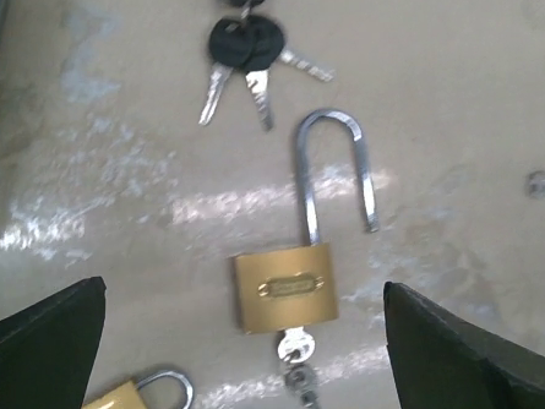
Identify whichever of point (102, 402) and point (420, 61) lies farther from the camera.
point (420, 61)

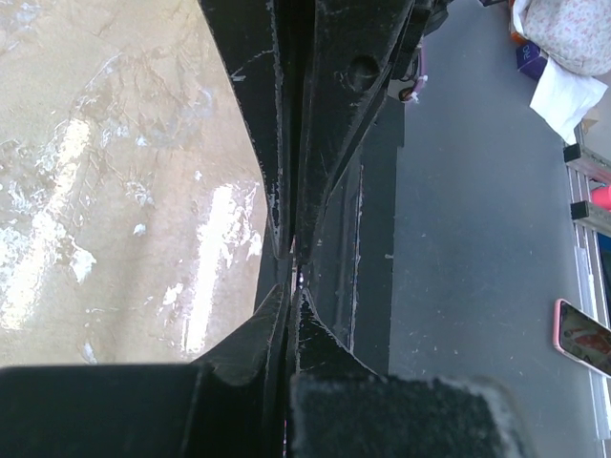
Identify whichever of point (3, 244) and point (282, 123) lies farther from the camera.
point (3, 244)

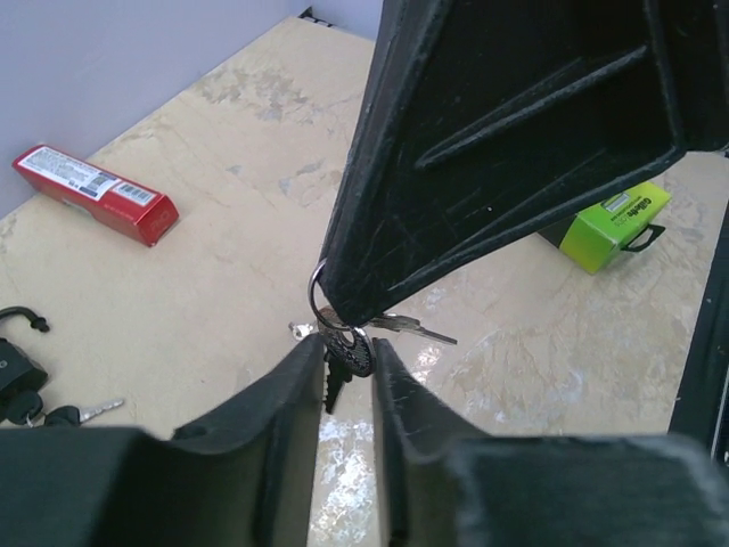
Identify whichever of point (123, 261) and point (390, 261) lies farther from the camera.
point (123, 261)

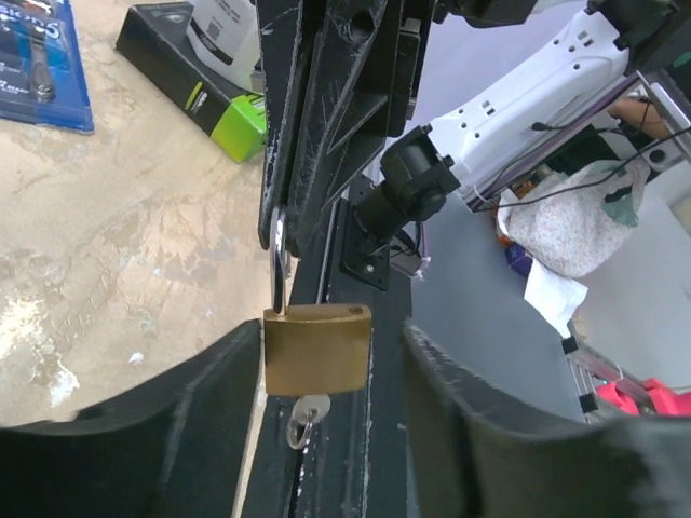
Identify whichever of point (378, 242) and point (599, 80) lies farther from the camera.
point (378, 242)

